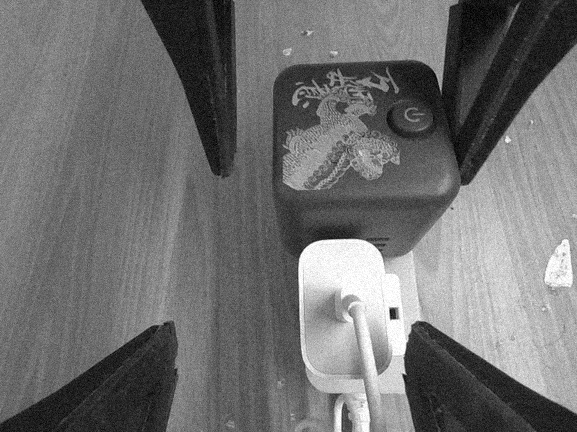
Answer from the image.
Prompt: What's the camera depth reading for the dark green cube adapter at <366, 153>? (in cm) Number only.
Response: 10.6

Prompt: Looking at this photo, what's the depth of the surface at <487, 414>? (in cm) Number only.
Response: 5.8

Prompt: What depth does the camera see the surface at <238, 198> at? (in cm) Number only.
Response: 20.6

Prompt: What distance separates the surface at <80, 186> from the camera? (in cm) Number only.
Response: 21.4

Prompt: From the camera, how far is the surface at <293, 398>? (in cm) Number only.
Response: 16.6

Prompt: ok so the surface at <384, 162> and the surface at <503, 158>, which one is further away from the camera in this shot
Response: surface at <503, 158>

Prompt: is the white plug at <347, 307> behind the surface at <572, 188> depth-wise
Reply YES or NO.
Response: NO

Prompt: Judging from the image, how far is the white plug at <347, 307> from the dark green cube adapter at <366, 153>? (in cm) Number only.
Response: 4.6

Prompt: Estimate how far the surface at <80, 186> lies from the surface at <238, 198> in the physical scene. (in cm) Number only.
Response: 9.9

